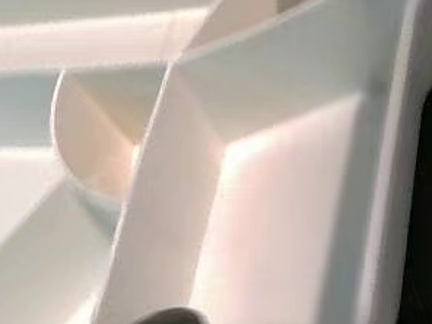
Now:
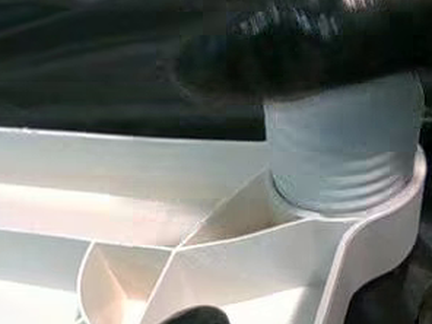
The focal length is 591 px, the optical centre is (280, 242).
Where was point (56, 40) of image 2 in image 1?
out of view
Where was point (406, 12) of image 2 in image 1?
out of view
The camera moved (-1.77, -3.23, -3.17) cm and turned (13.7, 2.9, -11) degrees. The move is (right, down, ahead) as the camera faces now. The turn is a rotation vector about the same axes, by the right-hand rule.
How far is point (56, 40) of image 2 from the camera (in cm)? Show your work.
Match in image 1: out of view, so can't triangulate
Depth ~ 32.4 cm
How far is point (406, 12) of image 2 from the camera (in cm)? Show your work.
Match in image 1: out of view, so can't triangulate
Depth ~ 11.9 cm
